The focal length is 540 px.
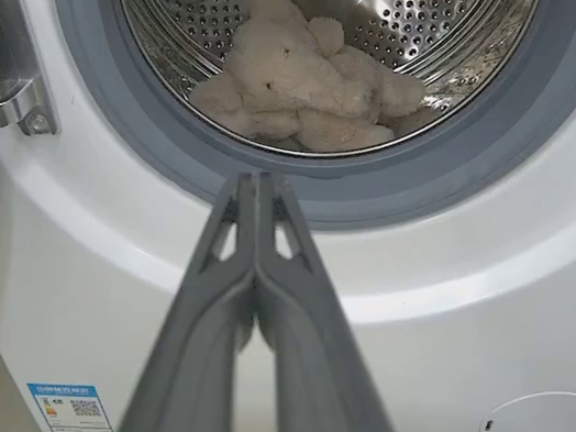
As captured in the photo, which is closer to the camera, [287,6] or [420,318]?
[420,318]

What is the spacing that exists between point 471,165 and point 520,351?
17.8cm

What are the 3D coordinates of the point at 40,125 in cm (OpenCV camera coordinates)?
(-17.3, -6.2, 35.8)

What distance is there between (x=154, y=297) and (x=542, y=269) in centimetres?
29.5

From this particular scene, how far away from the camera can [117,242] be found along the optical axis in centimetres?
41.6

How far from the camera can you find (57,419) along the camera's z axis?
55.4cm

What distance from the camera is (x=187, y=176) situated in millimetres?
386

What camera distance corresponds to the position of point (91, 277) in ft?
1.39

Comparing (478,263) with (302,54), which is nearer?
(478,263)

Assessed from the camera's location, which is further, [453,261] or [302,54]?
[302,54]

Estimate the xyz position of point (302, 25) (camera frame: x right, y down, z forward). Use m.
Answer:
(0.014, -0.213, 0.585)

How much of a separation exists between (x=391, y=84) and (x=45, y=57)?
0.43m

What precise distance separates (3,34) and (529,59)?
1.132 feet

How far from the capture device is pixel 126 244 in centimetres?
42.0

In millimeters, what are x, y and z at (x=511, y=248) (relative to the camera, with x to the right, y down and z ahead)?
(166, 25, 413)

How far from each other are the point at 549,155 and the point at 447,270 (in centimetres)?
11.7

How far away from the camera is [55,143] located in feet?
1.22

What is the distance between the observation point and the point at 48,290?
1.426ft

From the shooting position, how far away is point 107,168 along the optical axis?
38.5cm

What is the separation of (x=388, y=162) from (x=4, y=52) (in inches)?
11.40

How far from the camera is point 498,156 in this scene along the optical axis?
0.36m
